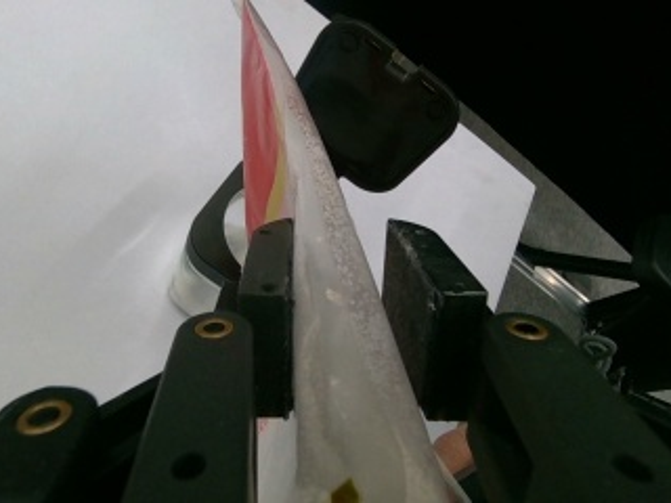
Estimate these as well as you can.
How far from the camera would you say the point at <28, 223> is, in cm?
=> Depth: 24.9 centimetres.
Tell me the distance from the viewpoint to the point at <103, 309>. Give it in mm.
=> It's about 250 millimetres away.
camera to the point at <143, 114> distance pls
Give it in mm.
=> Around 308 millimetres.
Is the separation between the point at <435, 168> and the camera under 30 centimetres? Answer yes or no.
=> no
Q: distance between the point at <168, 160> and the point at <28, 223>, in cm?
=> 9.6 centimetres or so.
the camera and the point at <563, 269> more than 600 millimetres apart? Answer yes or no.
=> yes
